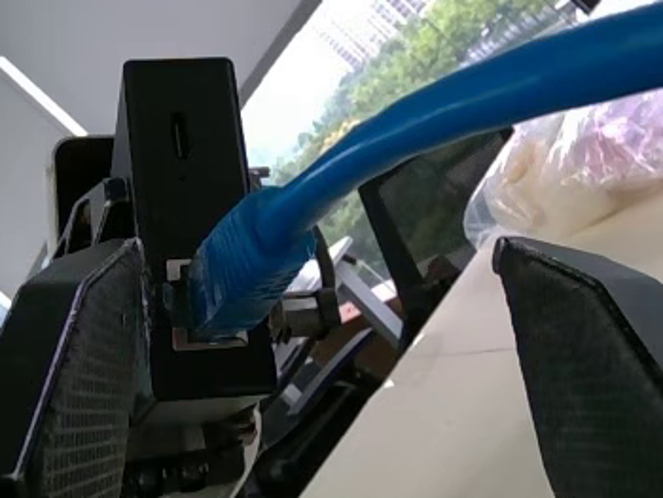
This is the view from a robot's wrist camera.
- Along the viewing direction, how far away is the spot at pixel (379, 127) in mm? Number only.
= 68
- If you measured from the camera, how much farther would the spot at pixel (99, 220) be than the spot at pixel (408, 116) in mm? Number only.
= 67
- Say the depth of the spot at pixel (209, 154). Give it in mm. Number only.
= 128
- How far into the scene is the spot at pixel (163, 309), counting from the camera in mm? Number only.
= 113
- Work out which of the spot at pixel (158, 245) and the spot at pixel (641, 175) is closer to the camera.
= spot at pixel (158, 245)
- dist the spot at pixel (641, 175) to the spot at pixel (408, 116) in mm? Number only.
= 423
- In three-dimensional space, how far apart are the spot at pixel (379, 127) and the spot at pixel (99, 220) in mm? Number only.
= 80
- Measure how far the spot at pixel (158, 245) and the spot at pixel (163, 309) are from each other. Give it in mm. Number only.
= 12
